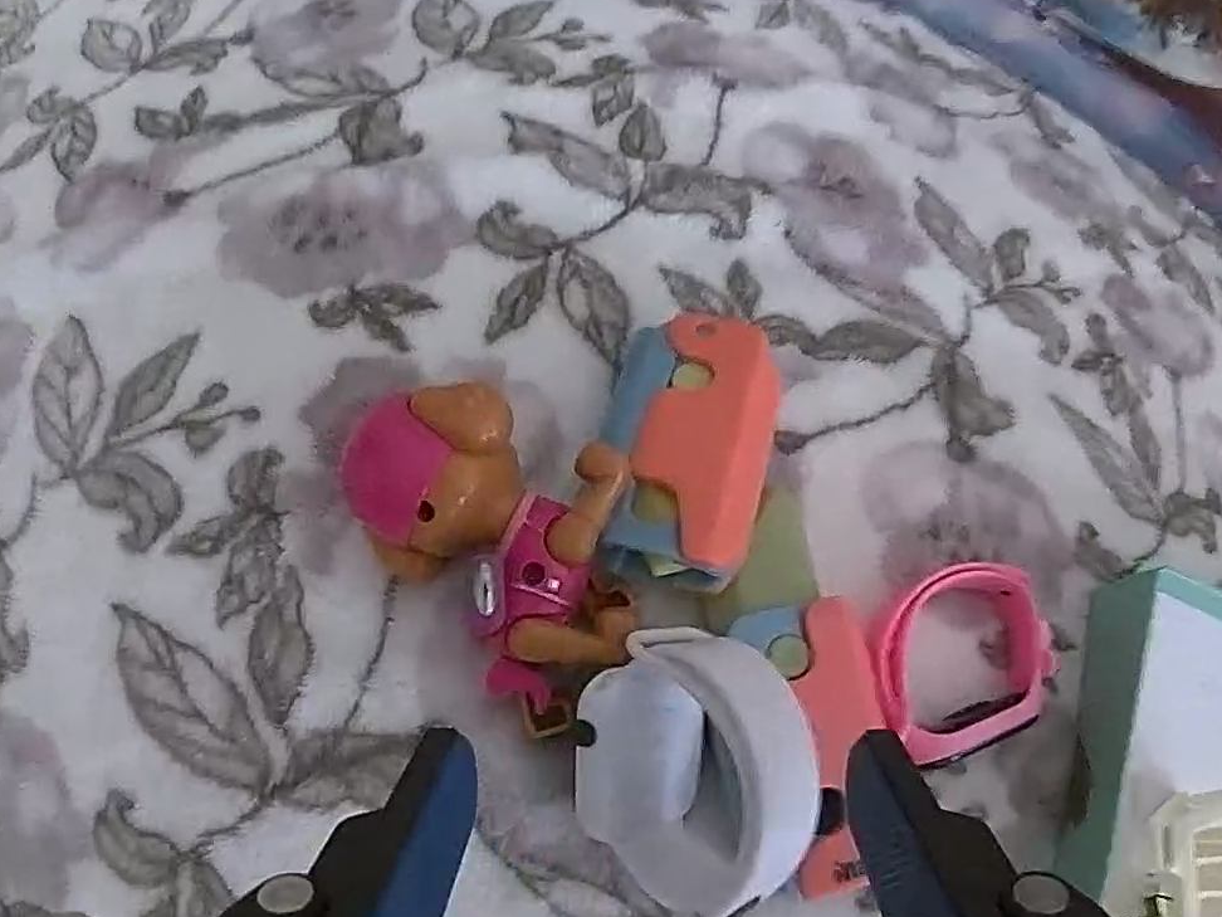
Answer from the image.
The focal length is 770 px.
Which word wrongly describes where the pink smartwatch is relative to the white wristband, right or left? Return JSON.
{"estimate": "left"}
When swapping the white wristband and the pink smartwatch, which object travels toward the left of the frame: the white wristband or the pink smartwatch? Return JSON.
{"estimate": "the pink smartwatch"}
